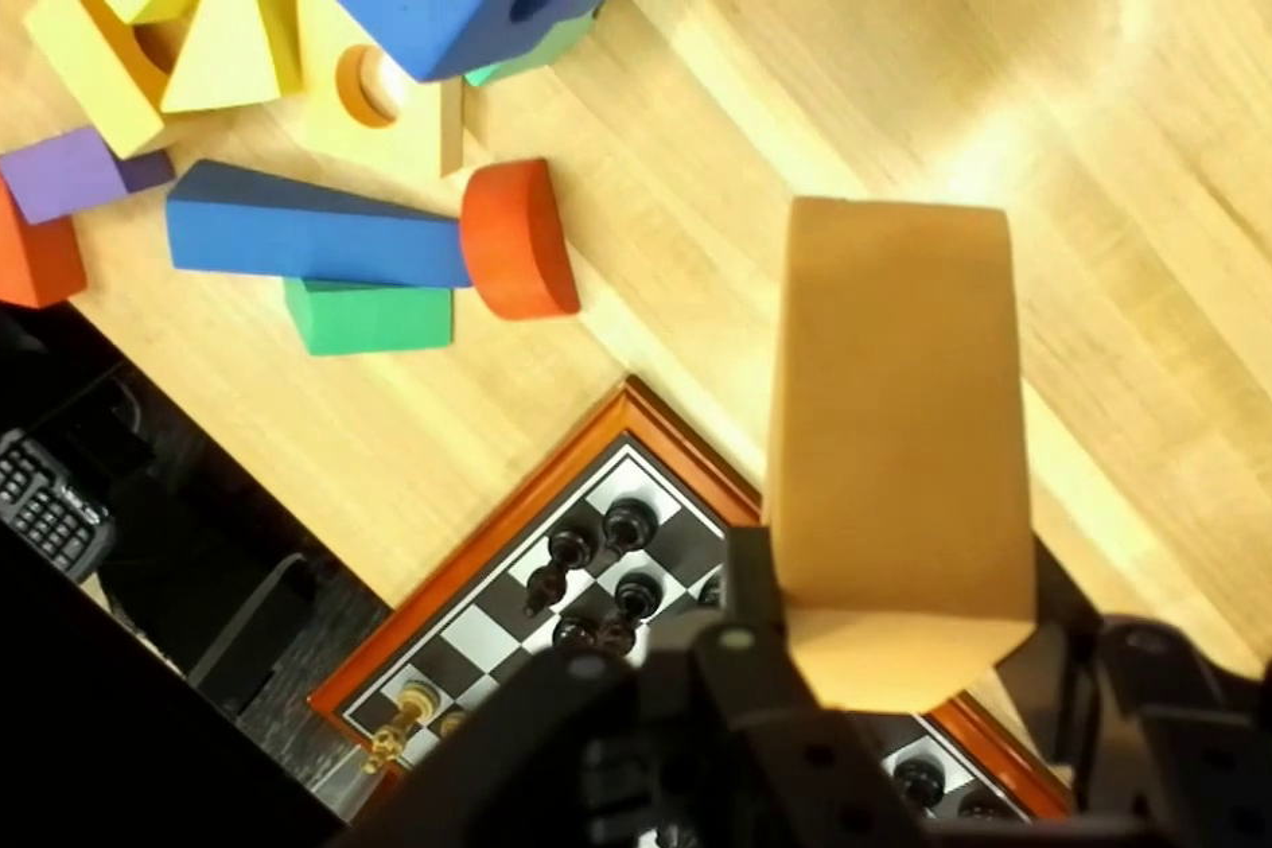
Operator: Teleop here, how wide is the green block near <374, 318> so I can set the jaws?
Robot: 3.6 centimeters
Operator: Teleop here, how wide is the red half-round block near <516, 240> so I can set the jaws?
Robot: 5.0 centimeters
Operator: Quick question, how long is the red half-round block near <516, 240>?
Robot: 7.6 centimeters
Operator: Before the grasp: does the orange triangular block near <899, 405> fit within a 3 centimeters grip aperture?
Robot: no
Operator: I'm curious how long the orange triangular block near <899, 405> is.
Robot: 9.0 centimeters
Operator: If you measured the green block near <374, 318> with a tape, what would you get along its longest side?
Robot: 8.1 centimeters
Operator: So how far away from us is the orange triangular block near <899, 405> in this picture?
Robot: 15.7 centimeters
